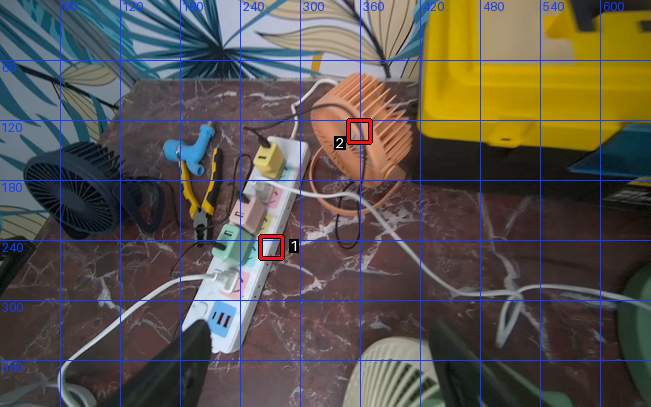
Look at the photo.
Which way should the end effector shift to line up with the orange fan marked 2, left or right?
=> right
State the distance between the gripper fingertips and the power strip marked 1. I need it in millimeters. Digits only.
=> 245
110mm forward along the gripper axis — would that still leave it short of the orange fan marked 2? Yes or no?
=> yes
